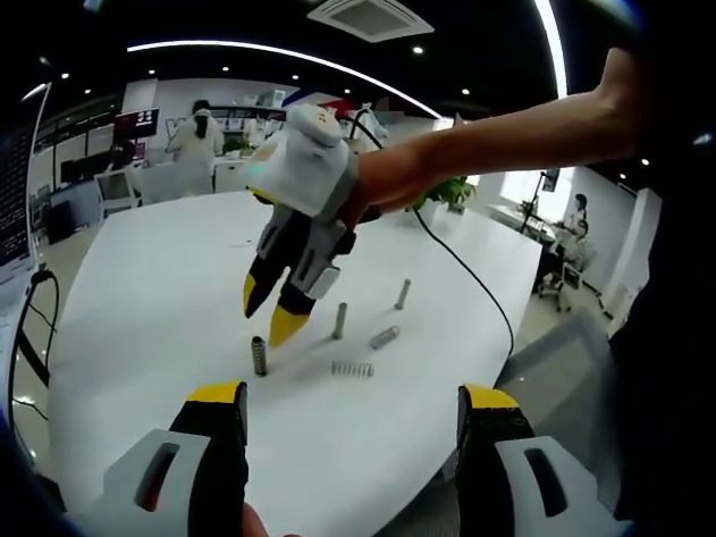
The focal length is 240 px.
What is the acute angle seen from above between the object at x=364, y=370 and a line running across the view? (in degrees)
6 degrees

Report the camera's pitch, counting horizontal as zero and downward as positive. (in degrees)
27 degrees

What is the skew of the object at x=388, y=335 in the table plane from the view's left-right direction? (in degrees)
43 degrees

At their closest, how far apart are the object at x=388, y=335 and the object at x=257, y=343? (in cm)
14.5 centimeters

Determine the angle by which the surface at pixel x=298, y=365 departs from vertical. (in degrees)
90 degrees

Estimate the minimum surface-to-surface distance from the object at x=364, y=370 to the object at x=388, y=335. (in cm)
3.3 centimeters

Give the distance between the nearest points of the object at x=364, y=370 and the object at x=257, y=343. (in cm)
8.1 centimeters

